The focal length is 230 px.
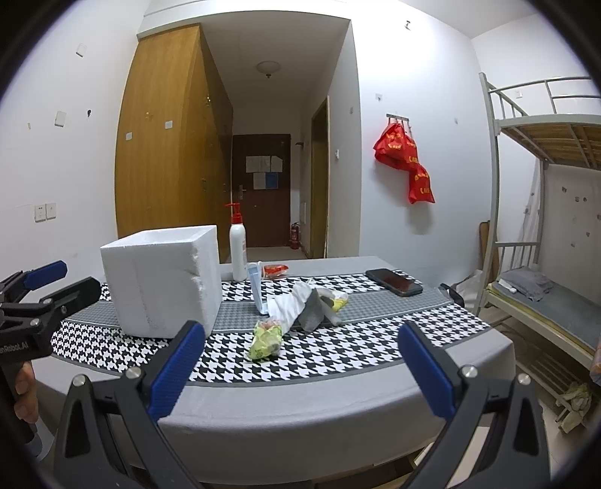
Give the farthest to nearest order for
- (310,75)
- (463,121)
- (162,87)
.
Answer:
(310,75)
(463,121)
(162,87)

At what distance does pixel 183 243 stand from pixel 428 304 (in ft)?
1.58

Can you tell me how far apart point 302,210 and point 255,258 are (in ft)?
3.61

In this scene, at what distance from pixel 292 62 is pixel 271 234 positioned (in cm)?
289.2

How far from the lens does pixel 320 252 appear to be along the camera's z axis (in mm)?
3154

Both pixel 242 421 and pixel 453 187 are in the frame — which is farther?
pixel 453 187

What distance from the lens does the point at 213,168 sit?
242.7 cm

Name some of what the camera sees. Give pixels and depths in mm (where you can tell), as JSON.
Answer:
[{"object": "small red packet", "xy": [275, 269], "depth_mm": 606}, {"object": "bunk bed", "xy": [539, 210]}, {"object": "houndstooth tablecloth", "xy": [338, 354], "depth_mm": 309}, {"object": "black phone", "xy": [394, 281], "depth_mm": 536}, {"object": "white pump bottle", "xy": [237, 248], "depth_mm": 559}, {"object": "green-yellow plastic packet", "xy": [266, 339], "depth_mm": 299}]

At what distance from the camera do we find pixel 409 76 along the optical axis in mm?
1284

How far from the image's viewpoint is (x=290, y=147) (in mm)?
3778

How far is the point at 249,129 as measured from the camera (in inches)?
140.96

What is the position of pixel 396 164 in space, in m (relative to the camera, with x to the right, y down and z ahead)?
(0.662, -0.634, 1.413)

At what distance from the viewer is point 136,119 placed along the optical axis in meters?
1.18

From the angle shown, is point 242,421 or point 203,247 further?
point 203,247

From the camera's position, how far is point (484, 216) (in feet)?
5.67

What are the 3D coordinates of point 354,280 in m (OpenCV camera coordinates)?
(0.139, 0.064, 0.589)

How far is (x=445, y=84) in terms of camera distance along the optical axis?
4.352ft

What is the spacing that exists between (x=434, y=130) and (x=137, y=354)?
7.003ft
